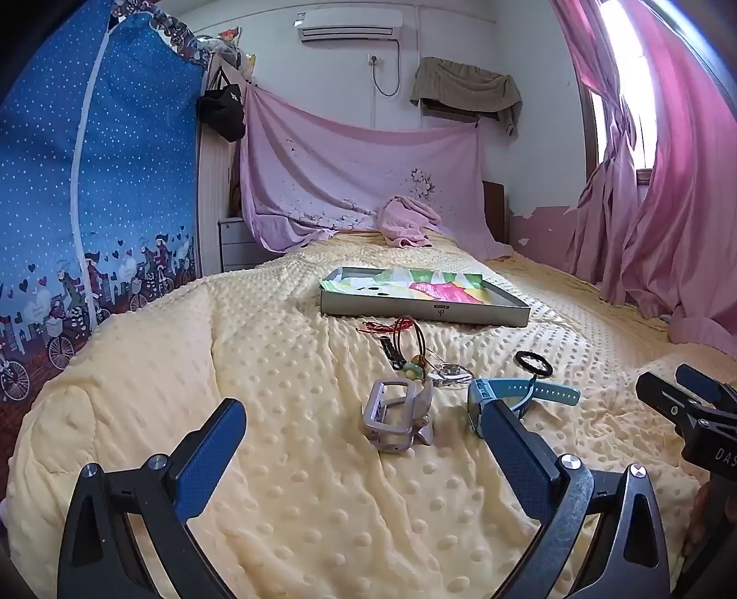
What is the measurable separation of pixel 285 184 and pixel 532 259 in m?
1.63

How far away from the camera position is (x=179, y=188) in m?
0.92

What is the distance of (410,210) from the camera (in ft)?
5.02

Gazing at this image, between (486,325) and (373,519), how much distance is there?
0.36 m

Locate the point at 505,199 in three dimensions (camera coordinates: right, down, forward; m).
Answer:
(1.066, -0.919, 1.814)

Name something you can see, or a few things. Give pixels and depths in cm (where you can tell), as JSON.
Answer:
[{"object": "tray", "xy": [428, 314], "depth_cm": 41.7}, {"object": "pale hair clip", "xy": [400, 419]}, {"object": "yellow bed cover", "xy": [286, 507], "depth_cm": 15.0}]

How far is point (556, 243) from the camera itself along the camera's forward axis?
1.30 metres

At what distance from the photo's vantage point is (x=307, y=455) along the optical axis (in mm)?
190

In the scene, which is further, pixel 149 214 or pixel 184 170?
pixel 184 170

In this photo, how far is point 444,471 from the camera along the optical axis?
0.18 meters

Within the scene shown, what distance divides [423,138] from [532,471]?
2.13 metres

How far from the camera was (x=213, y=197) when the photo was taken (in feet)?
4.40

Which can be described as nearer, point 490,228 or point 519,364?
point 519,364

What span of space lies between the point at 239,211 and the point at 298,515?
5.737ft

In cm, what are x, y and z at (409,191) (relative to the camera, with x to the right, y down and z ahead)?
(30.6, -87.4, 176.1)

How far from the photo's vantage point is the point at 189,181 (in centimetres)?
99.1

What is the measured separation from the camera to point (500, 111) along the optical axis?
1.49 meters
